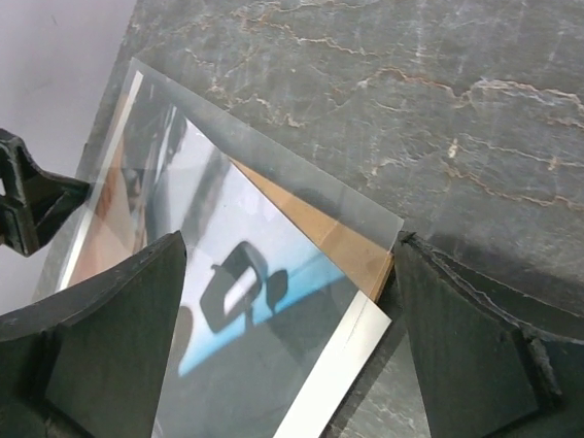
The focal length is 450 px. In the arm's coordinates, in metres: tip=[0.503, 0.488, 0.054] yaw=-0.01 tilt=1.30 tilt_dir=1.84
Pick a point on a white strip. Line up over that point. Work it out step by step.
White strip: at (357, 334)
Where the gripper would land: (352, 254)
Gap right in the picture ≈ 0.001 m
Gap up in the picture ≈ -0.029 m
Picture right, in the arm's axes = (cos(yaw), sin(yaw)) = (cos(-0.01), sin(-0.01)) = (1.000, -0.010)
Picture up, in the arm's axes = (-sin(yaw), cos(yaw)) = (0.010, 1.000)
Move = gap right × picture right + gap up × picture up = 0.001 × (1.000, -0.010) + (-0.029) × (0.010, 1.000) = (0.001, -0.029) m
Goal = tip + move = (0.503, 0.488) + (0.001, -0.029) = (0.504, 0.459) m
Distance to move = √(0.001² + (-0.029)²) = 0.029 m
Lined up already (within 0.02 m)? 0.029 ≥ 0.02, so no
